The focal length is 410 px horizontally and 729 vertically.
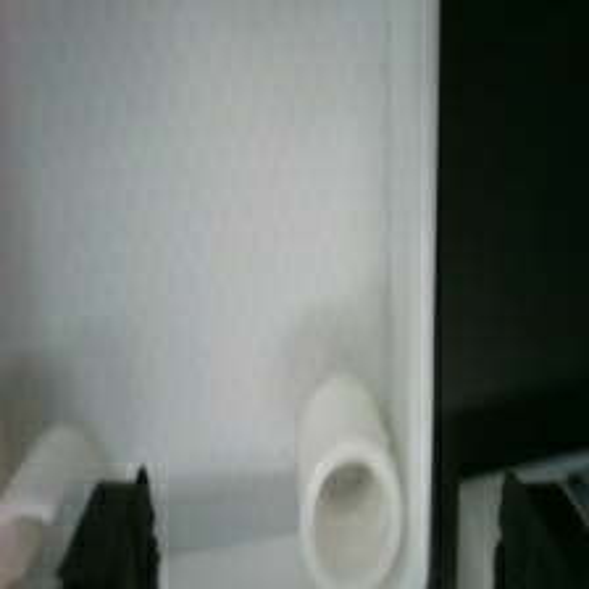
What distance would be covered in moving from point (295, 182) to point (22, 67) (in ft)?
0.299

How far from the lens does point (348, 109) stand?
14.3 centimetres

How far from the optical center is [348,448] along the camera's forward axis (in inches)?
5.29

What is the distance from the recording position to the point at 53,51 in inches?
5.27

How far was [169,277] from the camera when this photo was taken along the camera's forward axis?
0.149 metres

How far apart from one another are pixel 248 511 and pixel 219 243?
63 millimetres

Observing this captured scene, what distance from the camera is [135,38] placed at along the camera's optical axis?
0.135 m

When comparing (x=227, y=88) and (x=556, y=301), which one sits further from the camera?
(x=556, y=301)

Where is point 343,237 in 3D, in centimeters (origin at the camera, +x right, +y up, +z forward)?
(1.6, 1.1, 15.0)

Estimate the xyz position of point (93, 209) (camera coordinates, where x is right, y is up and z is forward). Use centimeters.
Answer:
(-7.0, 1.6, 14.3)

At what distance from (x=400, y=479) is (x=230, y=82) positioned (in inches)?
3.82

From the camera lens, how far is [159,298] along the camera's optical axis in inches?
5.89

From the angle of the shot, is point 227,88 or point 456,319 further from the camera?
point 456,319

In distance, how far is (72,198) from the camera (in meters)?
0.142

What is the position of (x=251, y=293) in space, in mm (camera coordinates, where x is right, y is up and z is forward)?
(-17, -1, 152)

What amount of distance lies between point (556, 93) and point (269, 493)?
0.442ft

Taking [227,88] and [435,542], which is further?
[435,542]

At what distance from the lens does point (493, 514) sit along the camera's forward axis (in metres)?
0.155

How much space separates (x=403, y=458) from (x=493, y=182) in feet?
0.215

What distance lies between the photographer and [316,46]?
5.47 inches

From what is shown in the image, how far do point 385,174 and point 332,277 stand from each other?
0.028m
